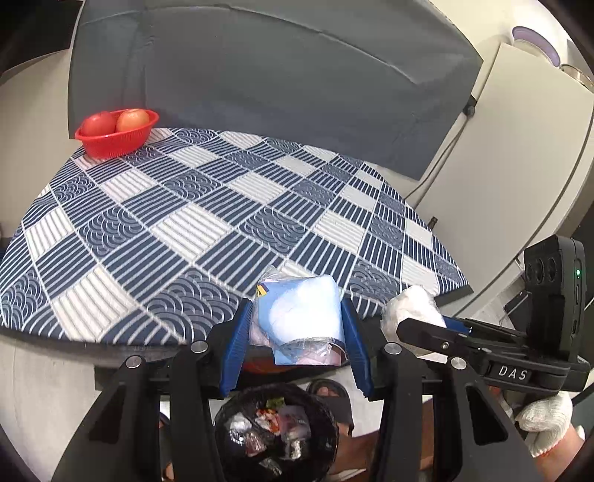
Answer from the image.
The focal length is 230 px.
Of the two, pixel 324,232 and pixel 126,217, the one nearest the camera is pixel 126,217.
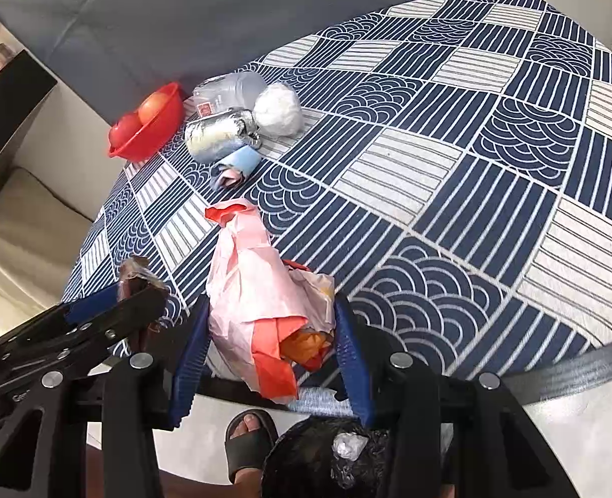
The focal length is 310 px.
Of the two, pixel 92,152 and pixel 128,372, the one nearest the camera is pixel 128,372.
